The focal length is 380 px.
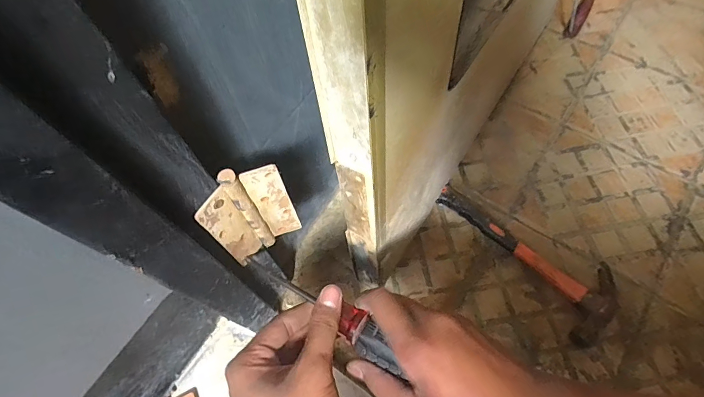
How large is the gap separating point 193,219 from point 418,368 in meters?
0.183

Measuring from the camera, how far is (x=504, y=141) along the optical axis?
1.983 feet

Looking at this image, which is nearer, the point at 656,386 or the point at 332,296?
the point at 332,296

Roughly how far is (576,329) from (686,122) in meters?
0.396

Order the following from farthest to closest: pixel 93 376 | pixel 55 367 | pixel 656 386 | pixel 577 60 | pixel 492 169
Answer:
pixel 577 60 → pixel 492 169 → pixel 656 386 → pixel 93 376 → pixel 55 367

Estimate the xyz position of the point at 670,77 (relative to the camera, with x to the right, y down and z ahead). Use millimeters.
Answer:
(539, -205, 647)

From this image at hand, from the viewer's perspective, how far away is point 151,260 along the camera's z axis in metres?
0.231

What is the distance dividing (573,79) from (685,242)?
0.308 m

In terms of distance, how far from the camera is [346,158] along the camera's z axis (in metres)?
0.268

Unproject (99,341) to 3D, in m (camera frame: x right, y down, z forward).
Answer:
(-0.206, 0.117, 0.312)

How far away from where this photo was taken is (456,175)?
58.3 cm

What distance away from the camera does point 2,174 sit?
0.141m

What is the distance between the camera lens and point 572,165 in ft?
1.910

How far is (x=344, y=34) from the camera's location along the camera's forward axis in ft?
0.589

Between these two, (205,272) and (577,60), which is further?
(577,60)

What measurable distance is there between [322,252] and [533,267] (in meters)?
0.285

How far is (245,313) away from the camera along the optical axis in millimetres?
393

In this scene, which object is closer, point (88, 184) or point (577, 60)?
point (88, 184)

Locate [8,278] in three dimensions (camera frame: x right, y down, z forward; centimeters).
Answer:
(-19.7, 4.6, 21.9)

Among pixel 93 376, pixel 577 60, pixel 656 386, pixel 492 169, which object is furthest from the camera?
pixel 577 60

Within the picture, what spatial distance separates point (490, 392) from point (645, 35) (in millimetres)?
758

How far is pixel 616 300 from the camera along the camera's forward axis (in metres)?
0.491

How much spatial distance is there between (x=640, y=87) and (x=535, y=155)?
0.238m
